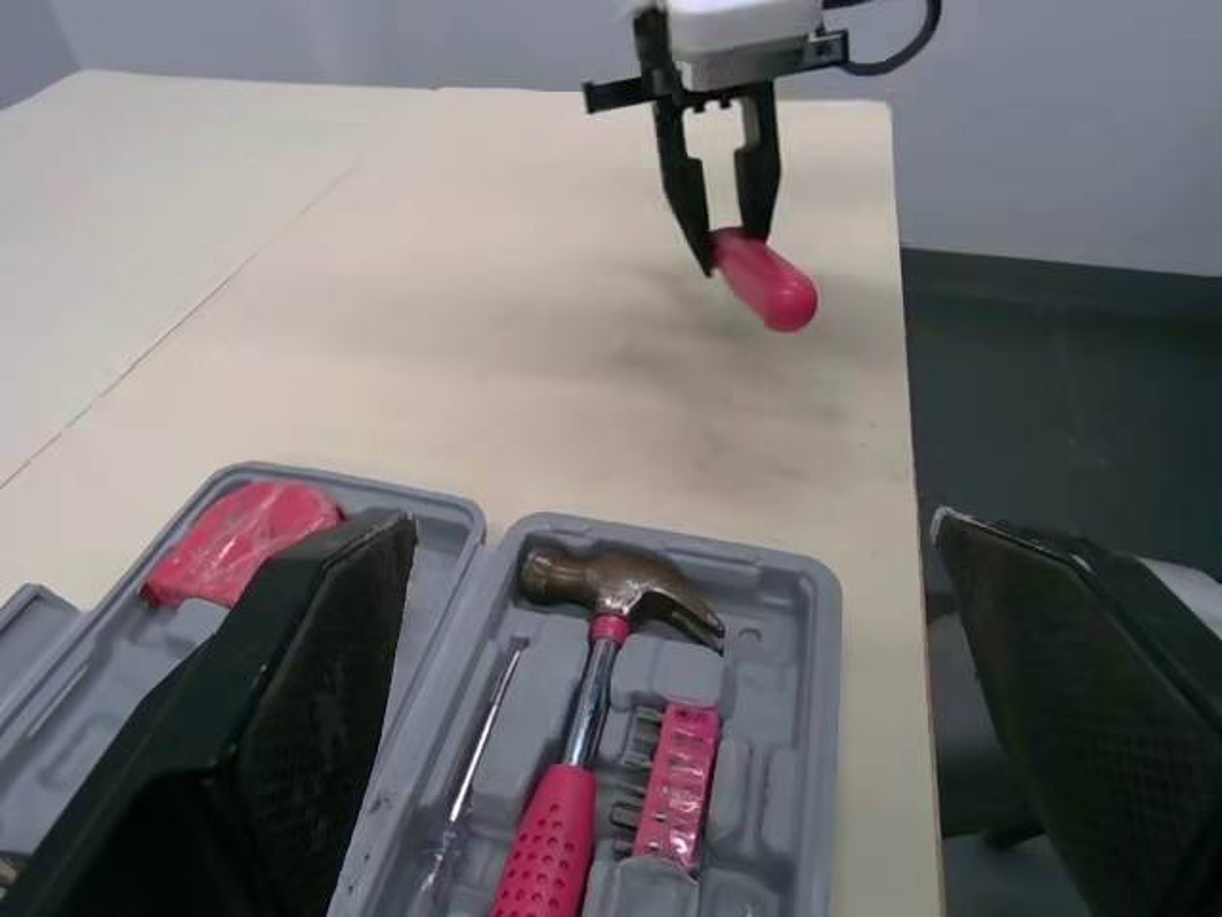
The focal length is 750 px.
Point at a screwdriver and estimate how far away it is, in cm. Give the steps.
Pixel: (762, 279)
Edge pixels: (740, 299), (782, 258)
Apparent span = √((782 − 740)² + (299 − 258)²) = 59 px
Actual span ≈ 2.4 cm
Depth = focal length × actual span / apparent span = 750 × 2.4 / 59 = 30.5 cm
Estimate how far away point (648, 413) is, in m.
0.351
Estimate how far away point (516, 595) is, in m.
0.265
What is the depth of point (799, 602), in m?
0.255
